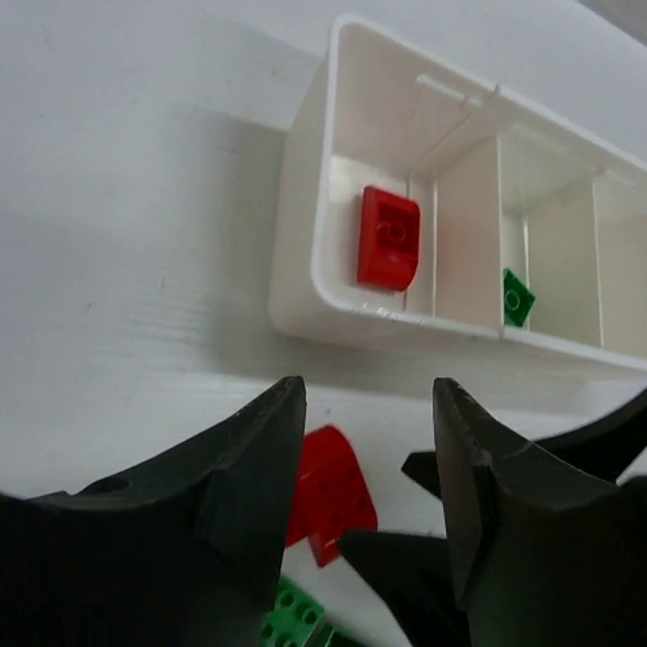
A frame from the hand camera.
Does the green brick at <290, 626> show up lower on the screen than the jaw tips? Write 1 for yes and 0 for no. 1
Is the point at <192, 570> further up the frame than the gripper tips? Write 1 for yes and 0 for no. 0
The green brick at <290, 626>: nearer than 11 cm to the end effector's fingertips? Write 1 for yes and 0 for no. 0
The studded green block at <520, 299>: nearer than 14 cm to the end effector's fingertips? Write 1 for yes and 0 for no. 0
